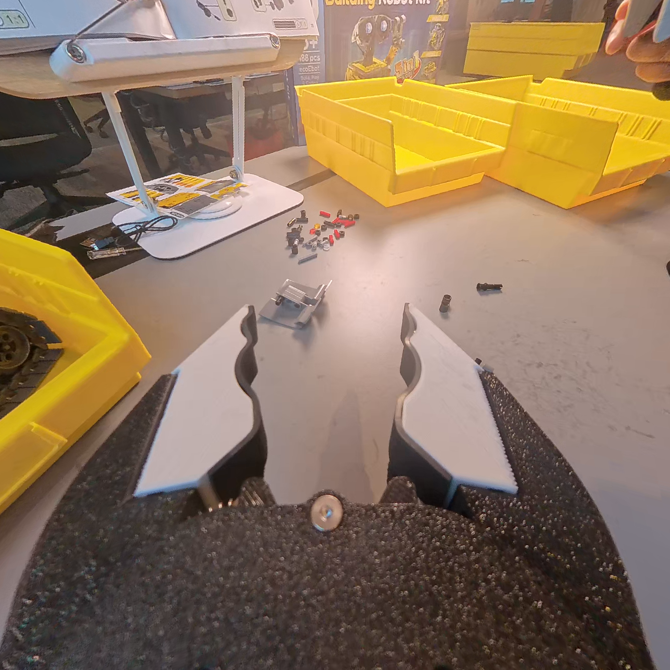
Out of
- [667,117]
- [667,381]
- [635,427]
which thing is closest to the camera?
[635,427]

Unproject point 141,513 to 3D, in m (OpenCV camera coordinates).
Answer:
(-0.038, 0.035, 0.055)

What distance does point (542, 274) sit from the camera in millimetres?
298

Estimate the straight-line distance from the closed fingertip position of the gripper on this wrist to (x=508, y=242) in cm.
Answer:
29.9

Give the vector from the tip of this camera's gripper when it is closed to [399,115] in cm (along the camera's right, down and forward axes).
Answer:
(12.7, -41.7, 40.0)

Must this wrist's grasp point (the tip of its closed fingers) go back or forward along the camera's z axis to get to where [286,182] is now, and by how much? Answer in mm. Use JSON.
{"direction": "forward", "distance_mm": 315}

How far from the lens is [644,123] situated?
1.387 ft

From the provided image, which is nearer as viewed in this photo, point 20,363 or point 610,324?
point 20,363

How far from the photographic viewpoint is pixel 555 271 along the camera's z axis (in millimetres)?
301

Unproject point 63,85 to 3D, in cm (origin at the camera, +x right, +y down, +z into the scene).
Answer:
(-21.2, -19.5, 22.0)

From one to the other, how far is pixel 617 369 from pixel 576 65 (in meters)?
0.926

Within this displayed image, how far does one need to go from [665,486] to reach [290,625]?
0.239 m

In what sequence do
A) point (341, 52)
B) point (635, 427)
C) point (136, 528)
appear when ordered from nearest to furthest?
1. point (136, 528)
2. point (635, 427)
3. point (341, 52)

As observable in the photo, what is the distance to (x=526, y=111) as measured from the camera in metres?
0.379

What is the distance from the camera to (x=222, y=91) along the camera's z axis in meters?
1.432

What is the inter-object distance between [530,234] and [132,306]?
458mm

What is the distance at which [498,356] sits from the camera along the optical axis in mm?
227

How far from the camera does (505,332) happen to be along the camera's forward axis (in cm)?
24.5

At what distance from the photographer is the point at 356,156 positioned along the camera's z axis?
41.0 centimetres

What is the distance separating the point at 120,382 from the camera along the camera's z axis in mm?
179

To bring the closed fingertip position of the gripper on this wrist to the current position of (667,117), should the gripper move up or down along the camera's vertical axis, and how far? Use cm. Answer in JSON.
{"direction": "up", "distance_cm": 29.6}

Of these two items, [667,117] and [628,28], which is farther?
[667,117]

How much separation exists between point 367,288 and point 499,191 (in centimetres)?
32.3

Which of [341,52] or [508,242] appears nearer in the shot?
[508,242]

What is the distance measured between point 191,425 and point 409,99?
2.197 ft

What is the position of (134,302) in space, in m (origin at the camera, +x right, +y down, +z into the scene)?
(-0.194, -0.031, 0.272)

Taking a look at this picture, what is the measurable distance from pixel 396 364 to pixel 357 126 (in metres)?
0.340
